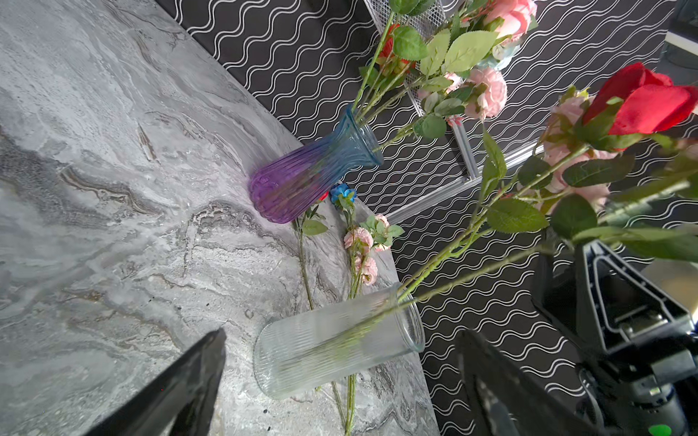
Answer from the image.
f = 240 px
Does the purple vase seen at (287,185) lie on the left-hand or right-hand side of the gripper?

Horizontally, the purple vase seen at (287,185) is offset from the gripper to the left.

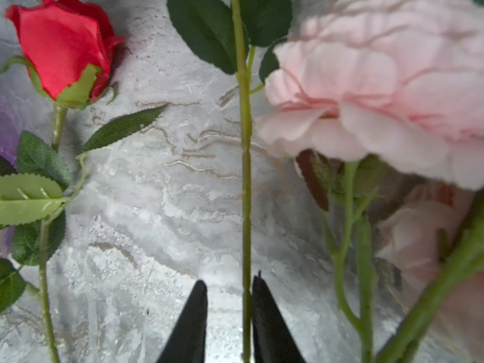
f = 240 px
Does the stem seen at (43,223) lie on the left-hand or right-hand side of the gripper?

Horizontally, the stem seen at (43,223) is offset from the gripper to the left.

